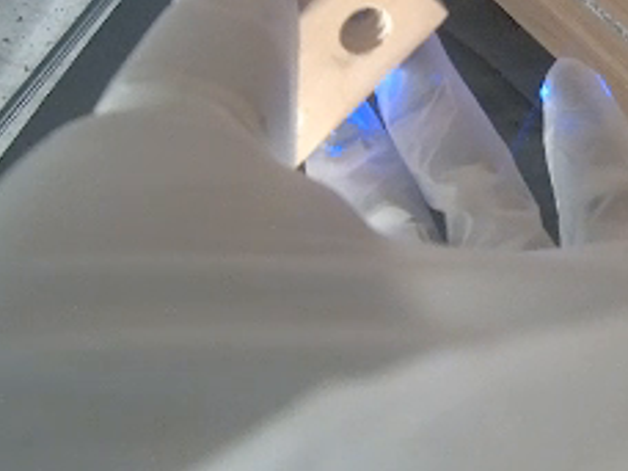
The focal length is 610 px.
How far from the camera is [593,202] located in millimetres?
120

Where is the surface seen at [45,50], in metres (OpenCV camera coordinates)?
(-0.360, -0.247, 1.027)

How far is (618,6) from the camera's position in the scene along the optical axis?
0.30m

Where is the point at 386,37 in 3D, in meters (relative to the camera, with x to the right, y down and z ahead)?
(0.016, -0.039, 0.130)

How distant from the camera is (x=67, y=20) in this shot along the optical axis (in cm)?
100.5

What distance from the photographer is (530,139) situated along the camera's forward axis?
613 mm

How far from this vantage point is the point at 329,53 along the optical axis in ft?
0.43

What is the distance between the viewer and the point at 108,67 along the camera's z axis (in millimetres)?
959

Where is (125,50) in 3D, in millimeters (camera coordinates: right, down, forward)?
(-239, -235, 947)

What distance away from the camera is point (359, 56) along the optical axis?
13.3 cm

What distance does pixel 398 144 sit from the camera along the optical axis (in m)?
0.15

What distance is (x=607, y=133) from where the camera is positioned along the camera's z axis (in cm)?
12.7
